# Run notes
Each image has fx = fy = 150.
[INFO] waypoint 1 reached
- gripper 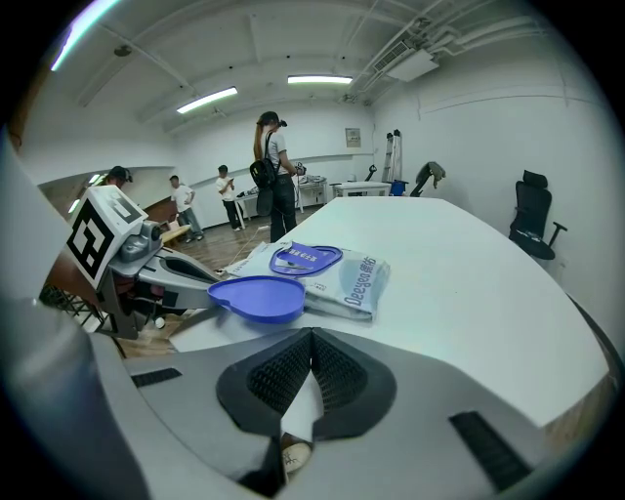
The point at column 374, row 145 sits 3.52 m from the camera.
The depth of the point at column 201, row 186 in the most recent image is 3.26 m.
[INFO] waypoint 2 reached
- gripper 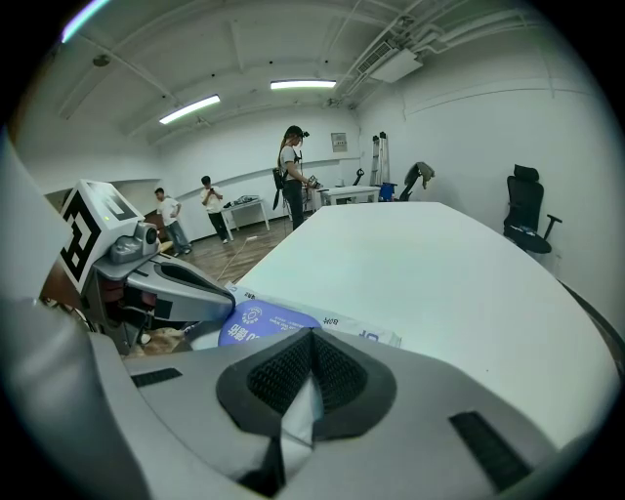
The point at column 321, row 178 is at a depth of 3.89 m.
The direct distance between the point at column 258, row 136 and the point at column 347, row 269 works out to 4.28 m.
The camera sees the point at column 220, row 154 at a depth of 2.92 m.
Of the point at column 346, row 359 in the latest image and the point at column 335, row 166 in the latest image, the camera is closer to the point at column 346, row 359 in the latest image.
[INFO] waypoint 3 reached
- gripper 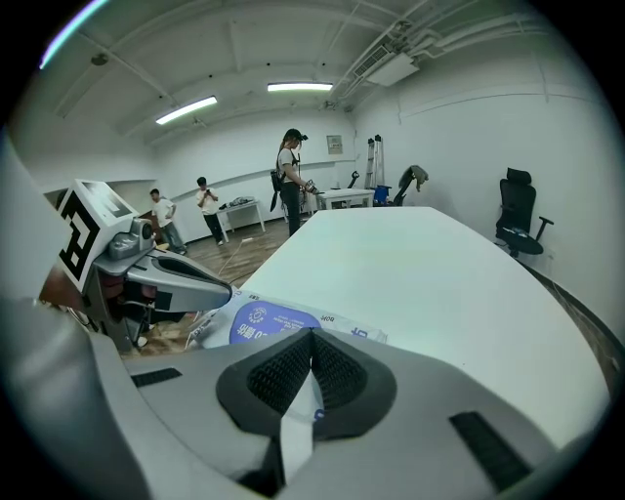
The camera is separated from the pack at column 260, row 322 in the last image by 0.16 m.
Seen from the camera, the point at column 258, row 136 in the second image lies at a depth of 2.97 m.
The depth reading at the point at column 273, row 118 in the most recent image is 2.87 m.
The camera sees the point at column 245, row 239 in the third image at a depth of 3.05 m.
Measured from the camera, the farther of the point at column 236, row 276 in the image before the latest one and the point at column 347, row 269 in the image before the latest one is the point at column 236, row 276 in the image before the latest one.
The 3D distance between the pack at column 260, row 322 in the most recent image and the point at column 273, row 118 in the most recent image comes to 4.52 m.
